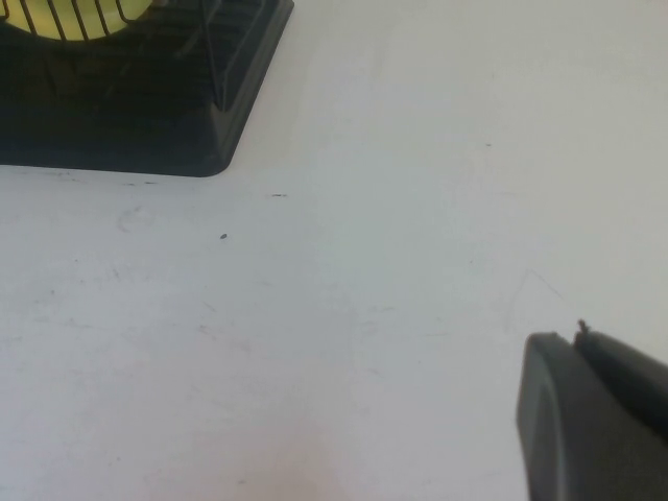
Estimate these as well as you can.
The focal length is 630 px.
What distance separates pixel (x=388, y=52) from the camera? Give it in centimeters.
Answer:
From where the picture was taken, pixel (x=388, y=52) is about 52.6 cm away.
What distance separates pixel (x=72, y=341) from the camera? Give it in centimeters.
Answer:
From where the picture was taken, pixel (x=72, y=341) is about 29.2 cm away.
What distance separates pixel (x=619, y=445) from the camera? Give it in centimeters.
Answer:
From where the picture was taken, pixel (x=619, y=445) is about 7.6 cm away.
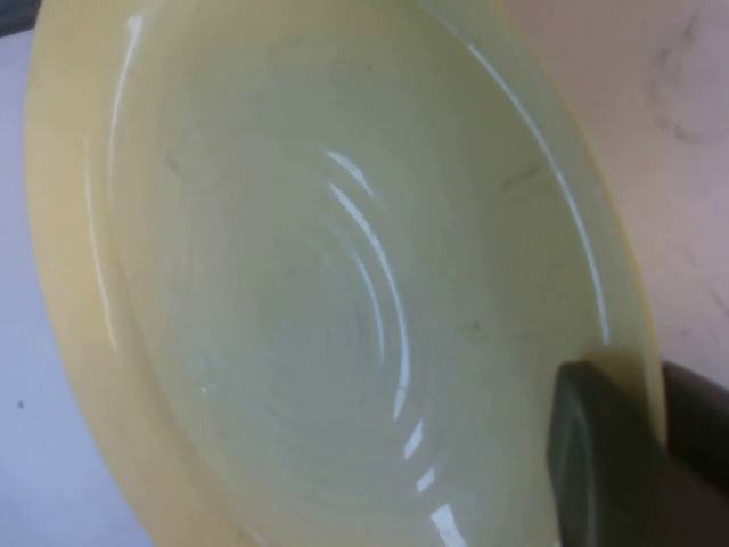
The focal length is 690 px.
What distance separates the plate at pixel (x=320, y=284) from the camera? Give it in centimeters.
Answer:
From where the picture was taken, the plate at pixel (x=320, y=284) is about 17.4 cm away.
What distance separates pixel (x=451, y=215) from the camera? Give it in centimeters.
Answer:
From where the picture was taken, pixel (x=451, y=215) is about 15.4 cm away.
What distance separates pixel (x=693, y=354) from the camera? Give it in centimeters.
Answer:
From where the picture was taken, pixel (x=693, y=354) is about 14.4 cm away.
